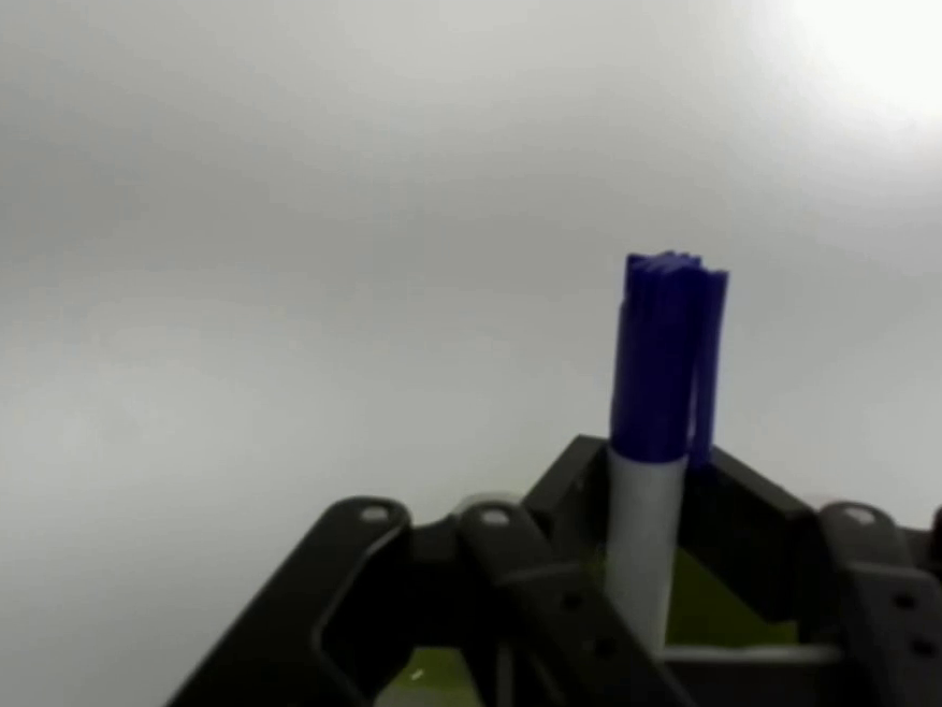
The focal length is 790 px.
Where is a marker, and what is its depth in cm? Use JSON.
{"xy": [677, 290], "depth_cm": 13.5}
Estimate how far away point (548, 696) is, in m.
0.091
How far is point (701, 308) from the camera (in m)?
0.137
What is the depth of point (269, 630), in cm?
9.6
